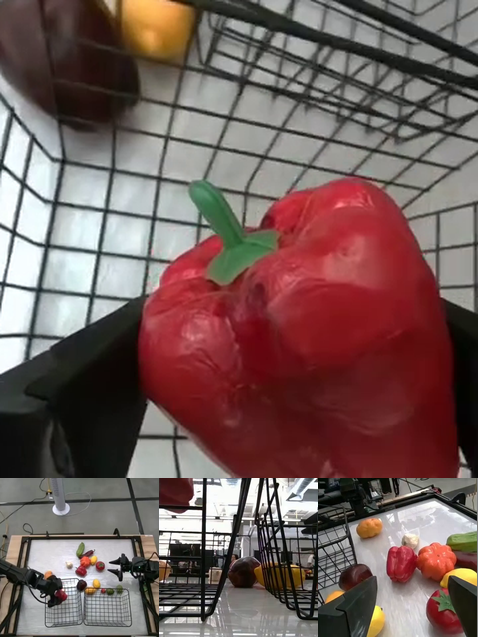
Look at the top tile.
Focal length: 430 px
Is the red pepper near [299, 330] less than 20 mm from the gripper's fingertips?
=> no
